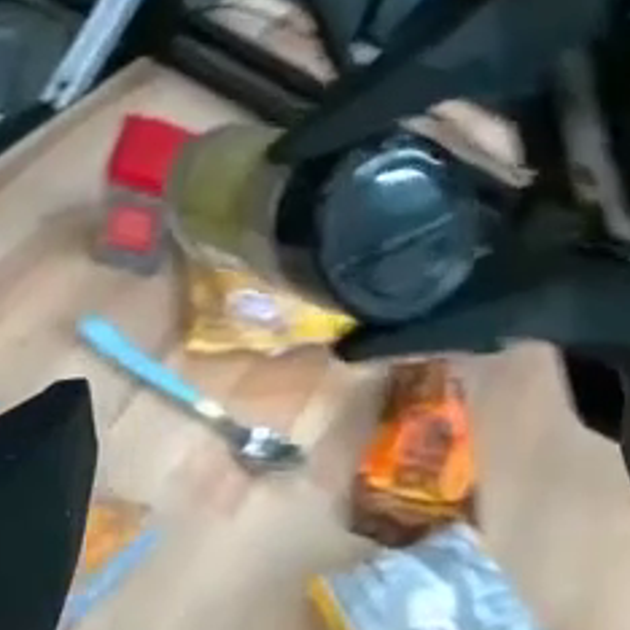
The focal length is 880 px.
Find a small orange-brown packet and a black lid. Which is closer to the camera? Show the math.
Small orange-brown packet: at (413, 496), depth ≈ 51.7 cm
Black lid: at (394, 216), depth ≈ 19.4 cm
Comparison: 19.4 < 51.7
Answer: black lid
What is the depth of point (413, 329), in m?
0.200
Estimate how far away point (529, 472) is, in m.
0.567
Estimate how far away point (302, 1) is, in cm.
65.4
